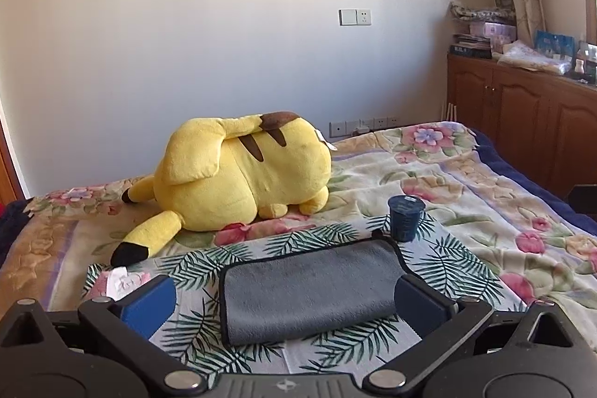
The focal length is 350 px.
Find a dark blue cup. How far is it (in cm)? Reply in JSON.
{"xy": [406, 208], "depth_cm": 56.5}
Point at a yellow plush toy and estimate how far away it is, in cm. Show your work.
Pixel: (223, 172)
Endpoints: (197, 118), (226, 224)
Size in pixels = √((226 − 197)² + (224 − 118)²) = 110 px
Real size ≈ 21.9 cm
Depth = focal length × real size / size in pixels = 350 × 21.9 / 110 = 69.7 cm
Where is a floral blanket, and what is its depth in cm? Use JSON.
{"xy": [520, 240], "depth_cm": 57.0}
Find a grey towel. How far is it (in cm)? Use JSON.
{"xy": [303, 294], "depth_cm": 47.4}
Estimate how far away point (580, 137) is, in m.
0.945
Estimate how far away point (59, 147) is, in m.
1.467
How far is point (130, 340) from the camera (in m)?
0.072
